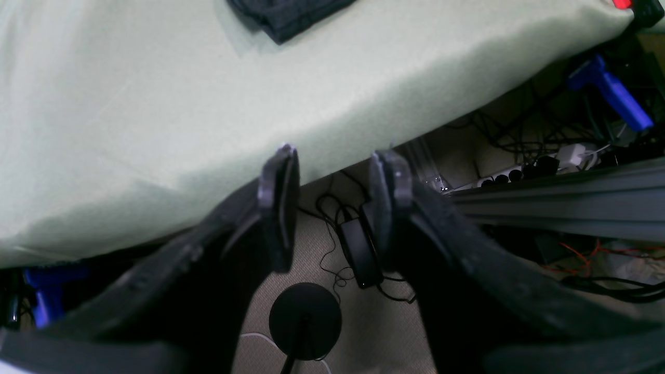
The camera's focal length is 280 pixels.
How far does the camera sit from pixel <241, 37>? About 16.8 cm.
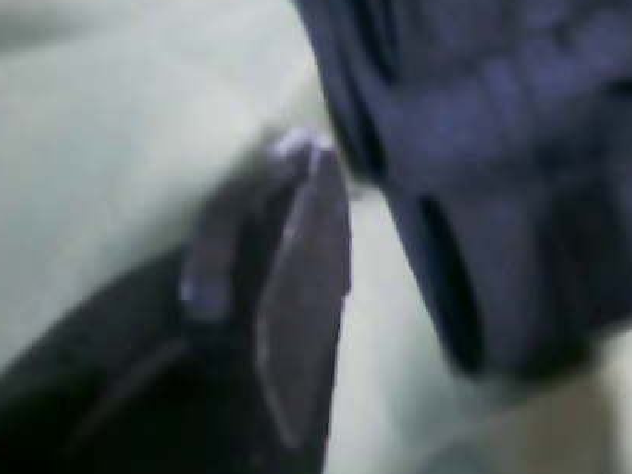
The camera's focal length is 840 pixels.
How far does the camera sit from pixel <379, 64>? About 13.8 cm.
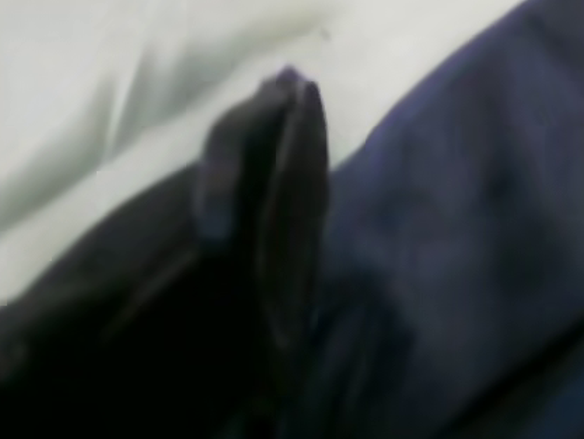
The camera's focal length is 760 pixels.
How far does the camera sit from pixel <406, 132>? About 19.7 cm.
